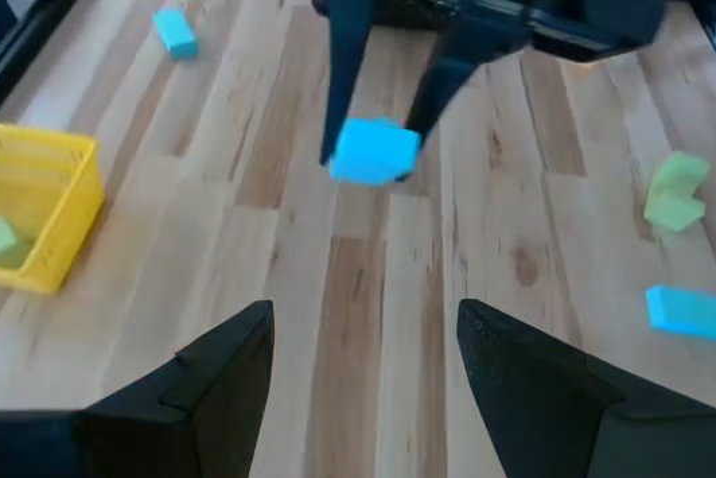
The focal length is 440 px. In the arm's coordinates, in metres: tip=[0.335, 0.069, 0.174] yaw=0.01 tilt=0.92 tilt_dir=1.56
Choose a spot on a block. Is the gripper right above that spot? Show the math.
Block: pixel (693, 314)
Where the gripper would land: (340, 443)
Offset right in the picture ≈ 0.254 m
Offset up in the picture ≈ 0.083 m
Picture right, in the arm's axes = (cos(yaw), sin(yaw)) = (cos(0.01), sin(0.01)) = (1.000, 0.010)
Picture up, in the arm's axes = (-sin(yaw), cos(yaw)) = (-0.010, 1.000)
Move = offset right · picture right + offset up · picture up = 0.254 · (1.000, 0.010) + 0.083 · (-0.010, 1.000) = (0.253, 0.086) m
Target = tip + move = (0.335, 0.069) + (0.253, 0.086) = (0.588, 0.155) m
Distance to move = √(0.253² + 0.086²) = 0.267 m
Lined up (within 0.02 m)? 0.267 ≥ 0.02, so no
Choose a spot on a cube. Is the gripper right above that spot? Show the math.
Cube: pixel (376, 147)
Where the gripper would land: (340, 443)
Offset right in the picture ≈ 0.008 m
Offset up in the picture ≈ 0.083 m
Picture right, in the arm's axes = (cos(yaw), sin(yaw)) = (cos(0.01), sin(0.01)) = (1.000, 0.010)
Picture up, in the arm's axes = (-sin(yaw), cos(yaw)) = (-0.010, 1.000)
Move = offset right · picture right + offset up · picture up = 0.008 · (1.000, 0.010) + 0.083 · (-0.010, 1.000) = (0.007, 0.083) m
Target = tip + move = (0.335, 0.069) + (0.007, 0.083) = (0.342, 0.152) m
Distance to move = √(0.007² + 0.083²) = 0.083 m
Lined up (within 0.02 m)? 0.083 ≥ 0.02, so no
